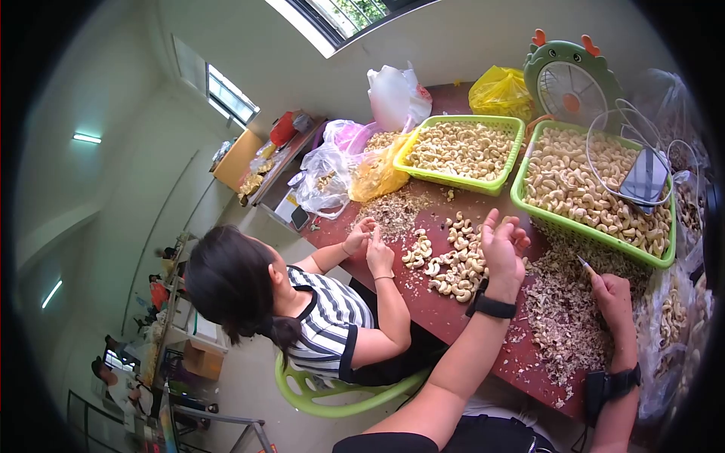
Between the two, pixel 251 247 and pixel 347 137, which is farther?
pixel 347 137

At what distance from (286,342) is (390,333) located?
0.203 m

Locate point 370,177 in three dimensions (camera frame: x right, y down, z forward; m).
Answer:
(0.004, -0.190, 0.713)

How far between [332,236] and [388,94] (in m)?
0.585

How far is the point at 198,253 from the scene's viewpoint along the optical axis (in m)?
0.309

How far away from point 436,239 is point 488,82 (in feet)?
1.738

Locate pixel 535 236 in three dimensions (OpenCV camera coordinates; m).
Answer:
(0.329, -0.003, 0.372)

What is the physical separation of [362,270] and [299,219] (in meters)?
0.508

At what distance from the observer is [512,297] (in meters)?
0.276

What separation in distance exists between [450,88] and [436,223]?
2.342 feet

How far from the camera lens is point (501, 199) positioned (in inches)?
18.37

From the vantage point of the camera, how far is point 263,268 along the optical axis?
1.168 ft

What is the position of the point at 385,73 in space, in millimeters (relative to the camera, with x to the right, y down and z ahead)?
(67, -642, 741)

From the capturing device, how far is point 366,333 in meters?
0.441

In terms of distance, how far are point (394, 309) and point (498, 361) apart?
22.8 cm

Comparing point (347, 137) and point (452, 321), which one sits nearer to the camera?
point (452, 321)

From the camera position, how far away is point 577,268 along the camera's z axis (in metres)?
0.273

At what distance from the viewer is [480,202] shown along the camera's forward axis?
19.45 inches

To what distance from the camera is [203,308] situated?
30.6cm

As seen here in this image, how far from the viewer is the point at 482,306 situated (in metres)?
0.294
